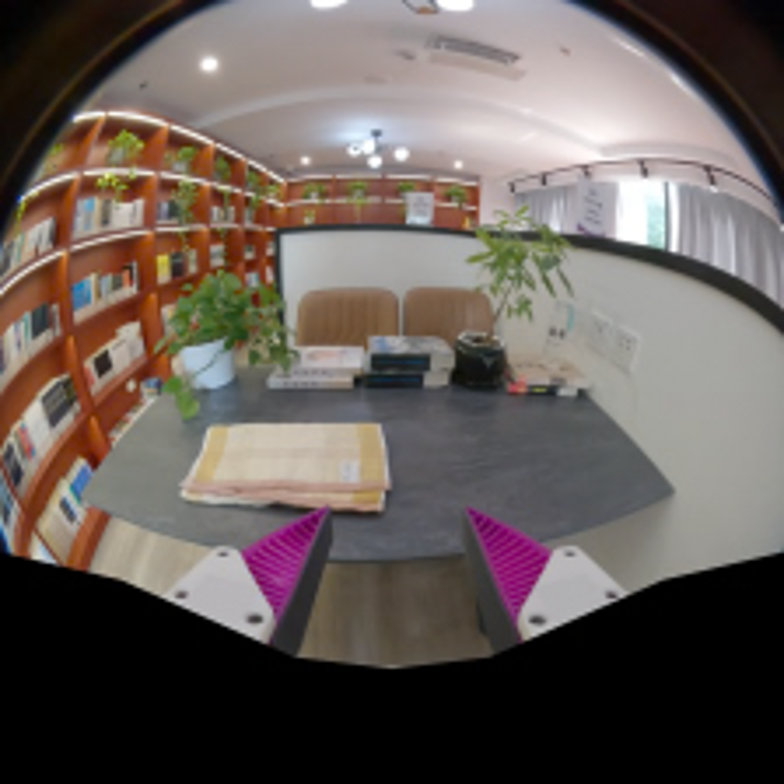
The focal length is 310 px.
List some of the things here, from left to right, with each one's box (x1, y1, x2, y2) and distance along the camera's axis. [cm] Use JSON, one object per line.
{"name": "green plant in white pot", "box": [154, 270, 298, 420], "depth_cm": 60.9}
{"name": "book", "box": [266, 368, 354, 388], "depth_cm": 71.5}
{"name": "book", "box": [290, 346, 364, 378], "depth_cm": 75.1}
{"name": "brown leather chair", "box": [298, 287, 399, 346], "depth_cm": 120.4}
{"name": "book", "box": [368, 336, 455, 371], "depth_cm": 72.9}
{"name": "brown leather chair", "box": [402, 287, 494, 346], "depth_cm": 130.0}
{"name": "book", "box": [508, 357, 592, 396], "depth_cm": 73.0}
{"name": "white wall socket", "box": [588, 312, 616, 357], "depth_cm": 67.9}
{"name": "white wall socket", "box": [612, 326, 640, 374], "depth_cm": 56.8}

